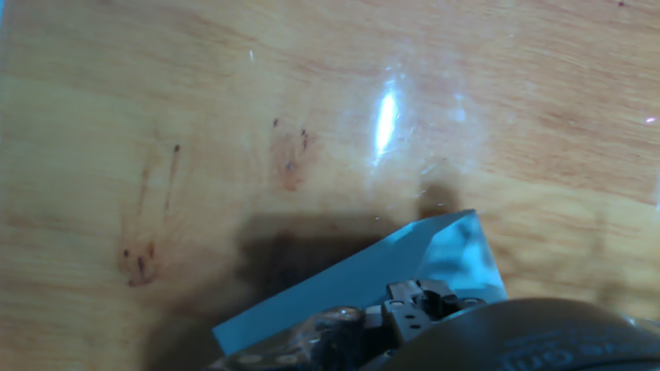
how far between the spot at (443, 36) and the spot at (134, 109)
In centimetres, please. No need to be exact. Number only.
20
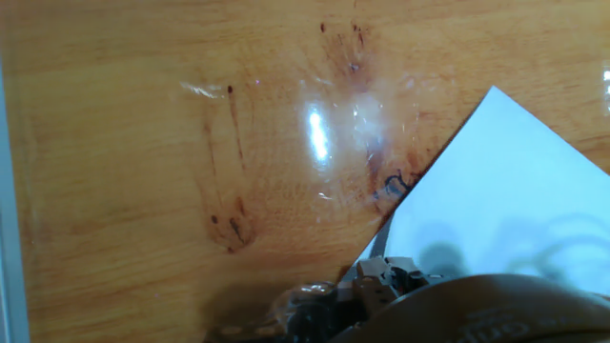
how far between the spot at (542, 160) and the spot at (233, 190)
In centimetres, please. No need to be exact. Number only.
18
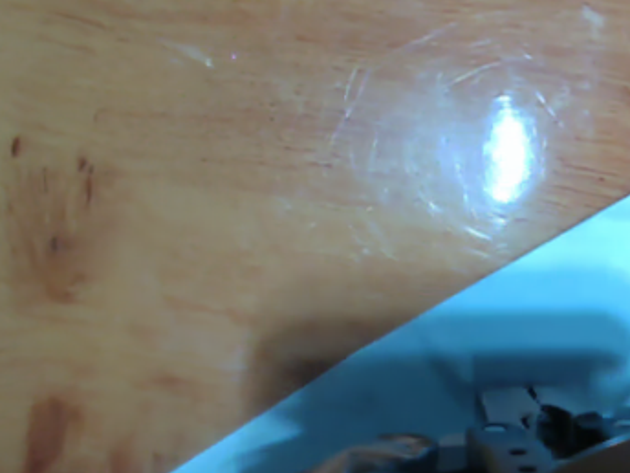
how far between the spot at (22, 297) and the spot at (396, 63)
In centimetres, please. No need to be exact. Number only.
12
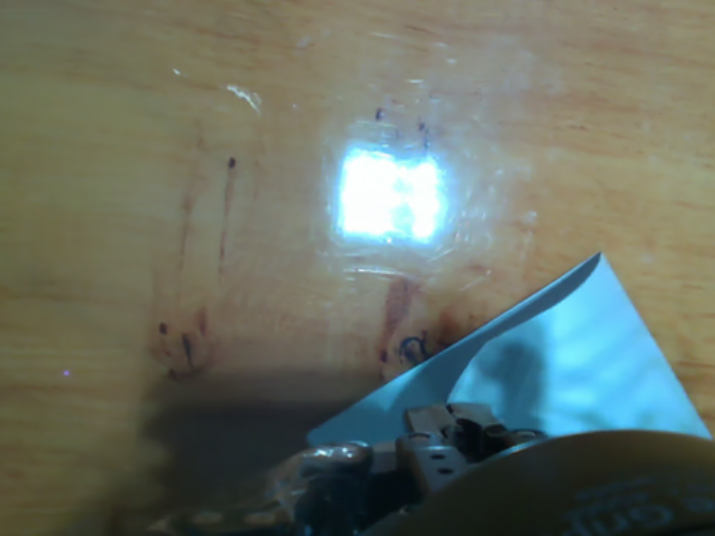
how far between the spot at (312, 171) and the spot at (687, 91)
In centimetres, please. No need to be exact. Number only.
17
